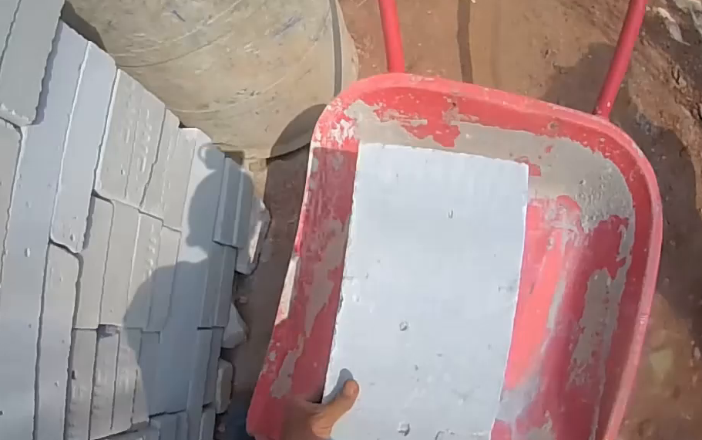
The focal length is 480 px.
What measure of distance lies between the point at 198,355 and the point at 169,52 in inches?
25.85

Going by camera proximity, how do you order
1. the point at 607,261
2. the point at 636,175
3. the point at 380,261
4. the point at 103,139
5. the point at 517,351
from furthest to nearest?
the point at 517,351, the point at 607,261, the point at 636,175, the point at 103,139, the point at 380,261

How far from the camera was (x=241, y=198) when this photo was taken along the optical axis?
3.778ft

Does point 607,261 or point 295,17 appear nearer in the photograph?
point 607,261

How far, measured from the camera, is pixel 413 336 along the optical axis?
19.41 inches

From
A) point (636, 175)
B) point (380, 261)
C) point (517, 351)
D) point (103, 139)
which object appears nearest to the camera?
point (380, 261)

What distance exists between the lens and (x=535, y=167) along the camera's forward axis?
2.726 ft

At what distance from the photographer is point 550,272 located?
0.88 meters

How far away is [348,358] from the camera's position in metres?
0.49

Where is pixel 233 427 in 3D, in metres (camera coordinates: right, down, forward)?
(-0.301, 0.557, 1.157)

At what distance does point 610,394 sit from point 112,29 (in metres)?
1.06

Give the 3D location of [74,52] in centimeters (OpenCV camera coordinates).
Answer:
(-36.0, -23.6, 53.2)

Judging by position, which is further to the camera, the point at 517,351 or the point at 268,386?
the point at 517,351

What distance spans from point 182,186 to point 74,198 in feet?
1.09

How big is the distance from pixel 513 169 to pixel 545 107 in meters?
0.29

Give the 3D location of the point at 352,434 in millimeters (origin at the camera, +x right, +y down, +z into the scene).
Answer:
(9, 231, 482)

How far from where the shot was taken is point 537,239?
0.88 m

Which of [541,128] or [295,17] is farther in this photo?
[295,17]

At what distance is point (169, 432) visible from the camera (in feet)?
2.80

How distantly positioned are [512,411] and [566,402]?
119 millimetres

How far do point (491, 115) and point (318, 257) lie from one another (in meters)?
0.38

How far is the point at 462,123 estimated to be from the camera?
79.8 cm

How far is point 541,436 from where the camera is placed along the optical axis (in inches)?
31.88
